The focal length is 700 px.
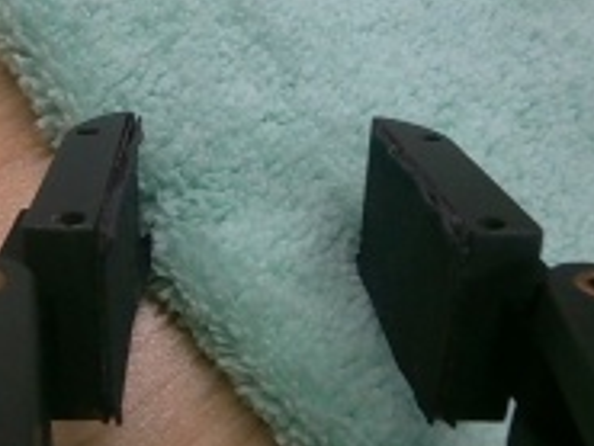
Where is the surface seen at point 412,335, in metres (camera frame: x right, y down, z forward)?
(0.013, 0.013, 0.086)

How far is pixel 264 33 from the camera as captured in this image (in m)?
0.12

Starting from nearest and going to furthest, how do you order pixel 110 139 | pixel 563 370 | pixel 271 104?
pixel 563 370 → pixel 110 139 → pixel 271 104

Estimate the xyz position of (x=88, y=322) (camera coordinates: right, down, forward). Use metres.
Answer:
(-0.022, 0.011, 0.073)

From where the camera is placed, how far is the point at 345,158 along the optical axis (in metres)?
0.11

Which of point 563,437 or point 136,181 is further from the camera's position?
point 136,181

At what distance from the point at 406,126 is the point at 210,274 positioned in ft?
0.11

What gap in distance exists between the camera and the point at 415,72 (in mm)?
128

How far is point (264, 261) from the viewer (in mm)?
101

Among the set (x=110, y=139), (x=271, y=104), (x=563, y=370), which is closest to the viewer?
(x=563, y=370)

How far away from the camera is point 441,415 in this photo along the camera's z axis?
0.267 ft

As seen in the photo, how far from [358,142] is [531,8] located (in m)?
0.06

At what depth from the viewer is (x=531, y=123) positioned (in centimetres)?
13.1

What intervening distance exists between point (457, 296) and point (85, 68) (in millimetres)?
65

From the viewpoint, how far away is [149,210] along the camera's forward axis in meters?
0.10

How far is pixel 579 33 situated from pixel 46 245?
4.81 inches

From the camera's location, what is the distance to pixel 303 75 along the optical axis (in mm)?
118

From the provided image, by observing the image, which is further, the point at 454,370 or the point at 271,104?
the point at 271,104

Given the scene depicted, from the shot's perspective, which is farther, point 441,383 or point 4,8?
point 4,8

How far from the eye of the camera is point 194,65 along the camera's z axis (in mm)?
111

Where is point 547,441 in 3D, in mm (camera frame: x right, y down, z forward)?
(24, 21, 71)

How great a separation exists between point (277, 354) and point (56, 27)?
2.40 inches

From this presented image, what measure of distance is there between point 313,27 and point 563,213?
0.05 m
